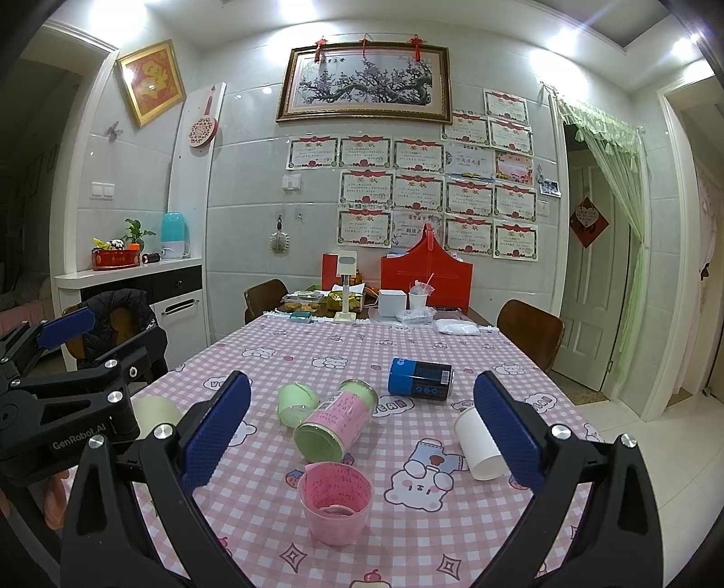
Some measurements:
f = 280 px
> Give me the range from the camera to point 517,444. Round it.
~7 cm.
> Does point 407,65 appear closer to the camera than point 307,494 in this picture? Reply YES or NO.
NO.
> Tell me how much more distant point 213,341 is than point 173,414. Round it.
~135 cm.
> How far off is point 340,308 from whoever took this picture? Round it.
~105 cm.
> Find the distance between point 340,308 and point 517,444. Round it.
~99 cm.
> Depth to point 565,378, please. Round it.
~191 cm.
